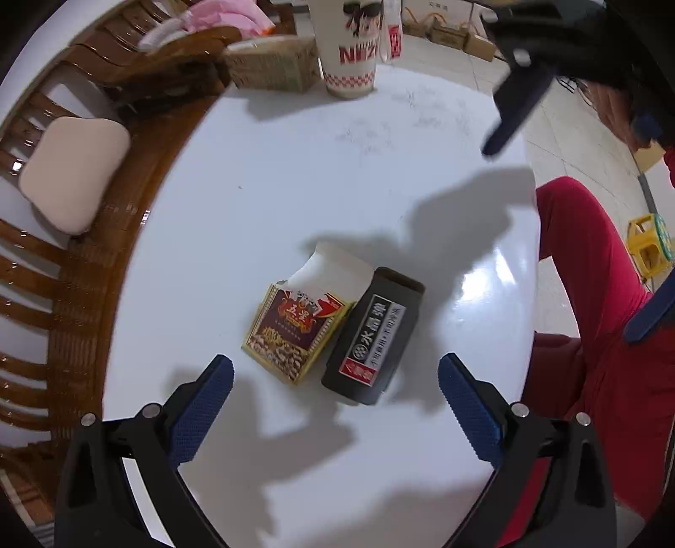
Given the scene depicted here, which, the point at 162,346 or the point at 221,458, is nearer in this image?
the point at 221,458

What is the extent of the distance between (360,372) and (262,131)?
0.994 feet

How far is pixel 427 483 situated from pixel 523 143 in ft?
1.470

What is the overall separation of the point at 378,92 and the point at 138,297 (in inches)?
16.34

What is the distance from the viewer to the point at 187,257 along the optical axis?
0.252 metres

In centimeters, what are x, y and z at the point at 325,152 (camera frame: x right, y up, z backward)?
(-1.1, 14.8, -26.8)

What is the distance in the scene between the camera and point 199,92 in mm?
632

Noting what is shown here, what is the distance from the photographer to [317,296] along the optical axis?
7.28 inches

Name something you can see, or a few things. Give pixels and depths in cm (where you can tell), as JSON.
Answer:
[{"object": "black box", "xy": [373, 337], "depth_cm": 19.7}, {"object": "wooden bench", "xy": [71, 261]}, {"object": "yellow stool", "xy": [647, 244]}, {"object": "white table", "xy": [295, 177], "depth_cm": 26.3}, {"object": "cardboard box", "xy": [272, 63]}, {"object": "tall paper cup", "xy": [348, 46]}]

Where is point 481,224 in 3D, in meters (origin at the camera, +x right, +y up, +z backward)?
(0.154, 0.063, -0.238)

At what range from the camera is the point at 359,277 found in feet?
0.684

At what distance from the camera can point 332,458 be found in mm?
199

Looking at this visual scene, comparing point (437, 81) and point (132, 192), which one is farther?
point (132, 192)

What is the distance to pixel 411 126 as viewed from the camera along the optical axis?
0.886 feet

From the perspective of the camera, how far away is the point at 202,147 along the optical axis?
288 millimetres

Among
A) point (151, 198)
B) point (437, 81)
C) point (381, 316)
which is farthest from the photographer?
point (151, 198)

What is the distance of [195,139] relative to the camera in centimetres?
29.5

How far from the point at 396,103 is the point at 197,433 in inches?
15.23
